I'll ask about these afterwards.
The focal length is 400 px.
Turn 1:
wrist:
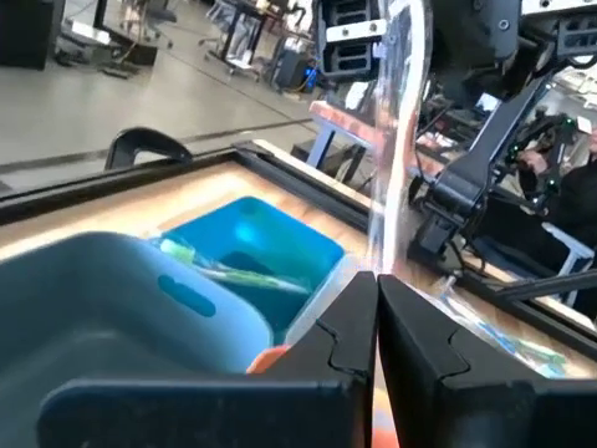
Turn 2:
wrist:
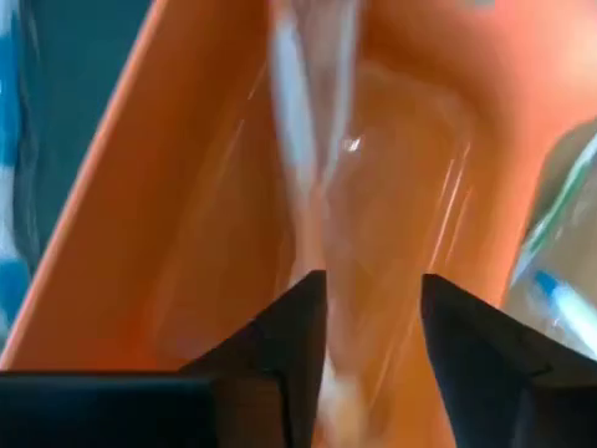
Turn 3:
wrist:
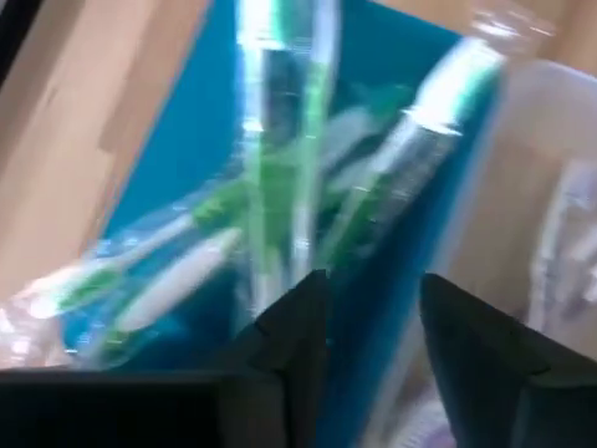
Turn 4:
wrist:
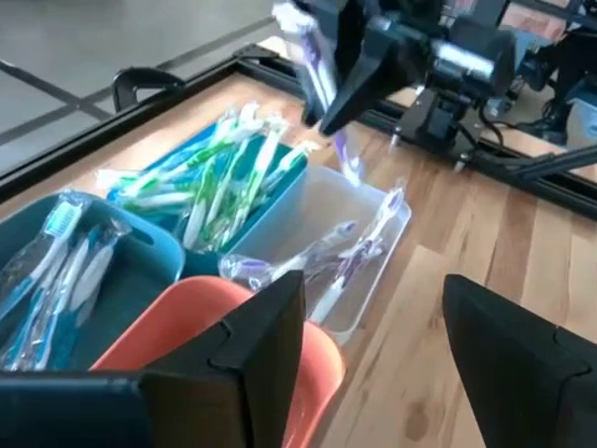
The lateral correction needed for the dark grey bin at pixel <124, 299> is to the left.
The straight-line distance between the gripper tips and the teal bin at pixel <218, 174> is 14 inches.
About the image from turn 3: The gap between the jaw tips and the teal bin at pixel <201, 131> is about 4 inches.
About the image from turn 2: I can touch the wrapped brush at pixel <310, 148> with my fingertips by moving 1 inch to the left, 1 inch up and 2 inches forward.
